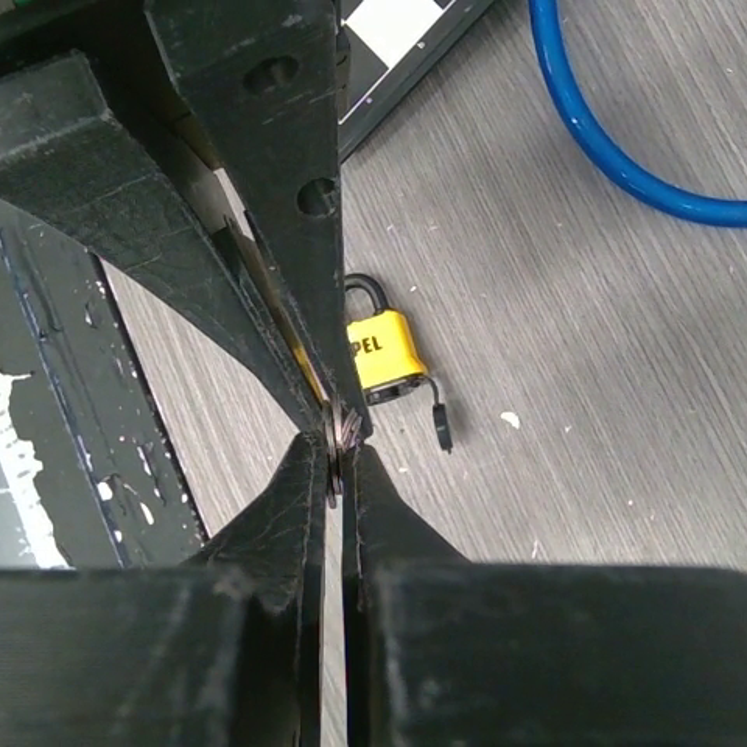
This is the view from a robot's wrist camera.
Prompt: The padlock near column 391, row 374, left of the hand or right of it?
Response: right

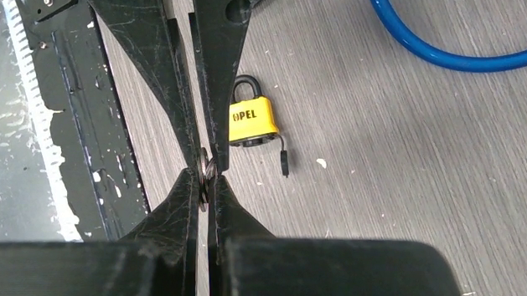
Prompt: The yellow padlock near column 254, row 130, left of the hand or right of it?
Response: right

